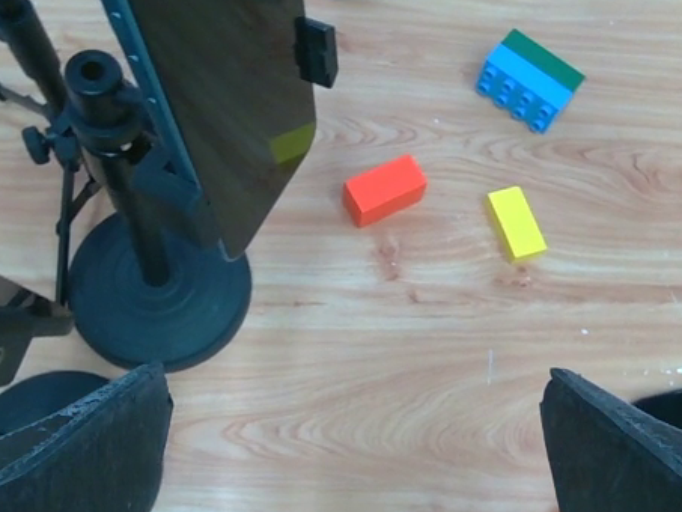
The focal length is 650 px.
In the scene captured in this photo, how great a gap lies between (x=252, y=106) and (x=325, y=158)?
0.835ft

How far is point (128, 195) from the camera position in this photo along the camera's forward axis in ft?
0.939

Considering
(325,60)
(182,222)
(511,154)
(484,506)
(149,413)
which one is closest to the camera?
(149,413)

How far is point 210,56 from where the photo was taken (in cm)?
17.9

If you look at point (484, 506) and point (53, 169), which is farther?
point (53, 169)

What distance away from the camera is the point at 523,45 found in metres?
0.474

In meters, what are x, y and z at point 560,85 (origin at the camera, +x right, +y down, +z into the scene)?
(0.155, -0.120, 0.462)

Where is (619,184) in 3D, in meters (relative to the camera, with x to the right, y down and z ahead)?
(0.204, -0.052, 0.473)

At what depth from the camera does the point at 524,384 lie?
40.8 cm

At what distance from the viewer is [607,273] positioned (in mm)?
444

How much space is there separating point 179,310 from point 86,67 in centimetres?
19.2

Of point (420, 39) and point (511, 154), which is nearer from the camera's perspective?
point (511, 154)

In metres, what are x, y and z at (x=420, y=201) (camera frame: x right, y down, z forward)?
(0.056, -0.038, 0.455)

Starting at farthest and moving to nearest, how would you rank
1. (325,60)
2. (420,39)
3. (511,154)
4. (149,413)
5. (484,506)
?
(420,39) > (511,154) > (484,506) > (325,60) > (149,413)

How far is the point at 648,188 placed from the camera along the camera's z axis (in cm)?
47.3

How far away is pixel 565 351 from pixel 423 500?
13.5 cm

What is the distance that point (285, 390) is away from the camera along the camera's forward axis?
396mm

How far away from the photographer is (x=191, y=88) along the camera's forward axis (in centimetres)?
17.6

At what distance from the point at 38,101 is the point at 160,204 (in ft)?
1.030

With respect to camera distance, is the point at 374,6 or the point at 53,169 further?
the point at 374,6

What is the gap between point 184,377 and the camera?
39.5 cm

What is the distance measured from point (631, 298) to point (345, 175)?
0.214 metres

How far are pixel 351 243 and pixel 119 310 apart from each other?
153 mm
